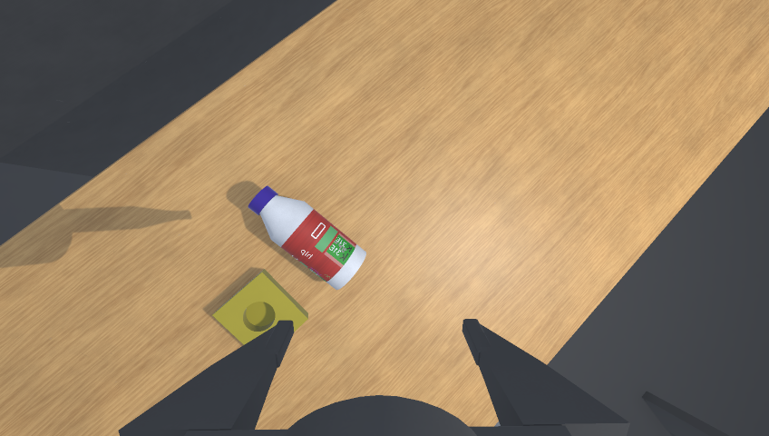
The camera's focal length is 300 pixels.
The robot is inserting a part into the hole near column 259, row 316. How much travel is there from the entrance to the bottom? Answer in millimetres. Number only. 15
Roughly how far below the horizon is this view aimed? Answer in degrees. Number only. 76
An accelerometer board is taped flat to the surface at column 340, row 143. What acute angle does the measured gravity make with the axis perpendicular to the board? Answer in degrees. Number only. 0
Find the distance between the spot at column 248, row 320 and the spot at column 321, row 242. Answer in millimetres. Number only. 129
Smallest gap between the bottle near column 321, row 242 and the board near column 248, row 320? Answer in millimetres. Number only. 35
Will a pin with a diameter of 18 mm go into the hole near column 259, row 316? yes
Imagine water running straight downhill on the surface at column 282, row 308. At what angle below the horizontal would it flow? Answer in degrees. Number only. 0
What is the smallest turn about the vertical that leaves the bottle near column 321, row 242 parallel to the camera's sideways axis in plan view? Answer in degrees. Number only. 40
